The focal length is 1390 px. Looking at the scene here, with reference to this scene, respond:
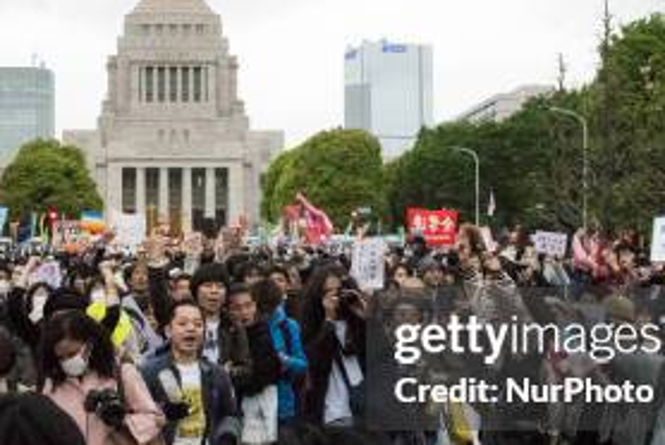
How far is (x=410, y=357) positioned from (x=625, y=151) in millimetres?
28190

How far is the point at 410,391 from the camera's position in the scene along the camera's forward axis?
353 inches

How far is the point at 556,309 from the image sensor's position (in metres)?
9.87

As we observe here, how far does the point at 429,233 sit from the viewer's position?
2629 cm

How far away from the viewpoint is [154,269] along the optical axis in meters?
12.5

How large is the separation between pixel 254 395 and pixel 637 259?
1129cm

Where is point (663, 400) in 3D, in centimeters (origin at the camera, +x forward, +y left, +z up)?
(762, -177, -95)

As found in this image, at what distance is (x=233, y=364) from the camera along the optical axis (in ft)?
27.6

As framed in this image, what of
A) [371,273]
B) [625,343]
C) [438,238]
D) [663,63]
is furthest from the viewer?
[663,63]

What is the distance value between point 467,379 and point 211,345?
1635 mm

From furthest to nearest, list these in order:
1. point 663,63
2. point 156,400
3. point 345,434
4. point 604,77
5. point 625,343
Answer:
point 663,63, point 604,77, point 625,343, point 156,400, point 345,434

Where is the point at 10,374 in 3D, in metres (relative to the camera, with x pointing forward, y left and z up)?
(7.61, 1.78, -0.84)

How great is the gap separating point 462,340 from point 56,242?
23.4 meters

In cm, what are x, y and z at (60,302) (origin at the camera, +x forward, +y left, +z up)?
(835, 164, -49)

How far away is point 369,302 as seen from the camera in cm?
1002

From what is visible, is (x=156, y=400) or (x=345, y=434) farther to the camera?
(x=156, y=400)

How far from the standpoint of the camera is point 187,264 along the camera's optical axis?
22.3 m

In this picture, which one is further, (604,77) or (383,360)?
(604,77)

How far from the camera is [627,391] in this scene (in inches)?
319

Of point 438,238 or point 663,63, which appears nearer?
point 438,238

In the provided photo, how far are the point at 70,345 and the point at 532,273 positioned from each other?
10873 mm

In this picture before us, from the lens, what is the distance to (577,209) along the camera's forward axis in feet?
117

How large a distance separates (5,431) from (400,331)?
237 inches
